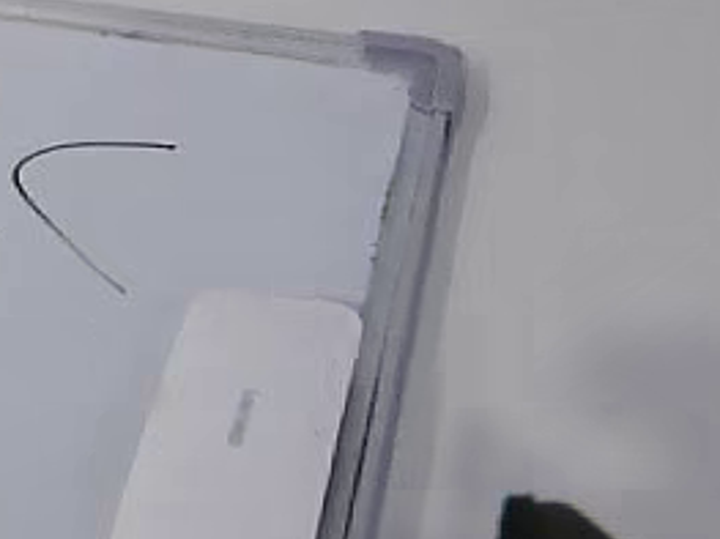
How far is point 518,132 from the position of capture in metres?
0.582

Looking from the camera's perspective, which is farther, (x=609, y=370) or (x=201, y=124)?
(x=201, y=124)

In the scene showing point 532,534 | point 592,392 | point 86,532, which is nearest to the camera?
point 532,534

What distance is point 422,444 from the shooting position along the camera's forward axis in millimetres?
472

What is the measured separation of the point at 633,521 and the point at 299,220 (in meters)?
0.171

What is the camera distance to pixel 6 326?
49.1 cm

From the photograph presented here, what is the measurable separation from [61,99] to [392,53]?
0.481 feet

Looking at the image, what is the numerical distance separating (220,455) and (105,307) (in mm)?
105

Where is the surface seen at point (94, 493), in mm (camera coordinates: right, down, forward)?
(-89, 76, 443)

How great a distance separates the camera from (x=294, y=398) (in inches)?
17.17

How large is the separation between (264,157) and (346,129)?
0.038 metres

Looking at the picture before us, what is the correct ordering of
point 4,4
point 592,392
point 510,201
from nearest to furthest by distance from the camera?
1. point 592,392
2. point 510,201
3. point 4,4

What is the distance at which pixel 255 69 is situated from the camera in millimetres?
595

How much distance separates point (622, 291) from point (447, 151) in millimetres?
97

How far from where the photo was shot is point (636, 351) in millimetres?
505

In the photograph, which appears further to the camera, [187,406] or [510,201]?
[510,201]

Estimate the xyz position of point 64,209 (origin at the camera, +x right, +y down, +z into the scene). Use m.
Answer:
(-0.119, -0.025, 0.533)

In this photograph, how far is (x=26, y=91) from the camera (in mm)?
580

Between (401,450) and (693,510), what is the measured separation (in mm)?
97

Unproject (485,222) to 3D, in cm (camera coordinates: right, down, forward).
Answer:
(4.9, -1.8, 54.5)

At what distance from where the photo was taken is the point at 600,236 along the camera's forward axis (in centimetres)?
54.3

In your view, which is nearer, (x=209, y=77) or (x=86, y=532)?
(x=86, y=532)

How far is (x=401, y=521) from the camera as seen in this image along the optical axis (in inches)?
17.75
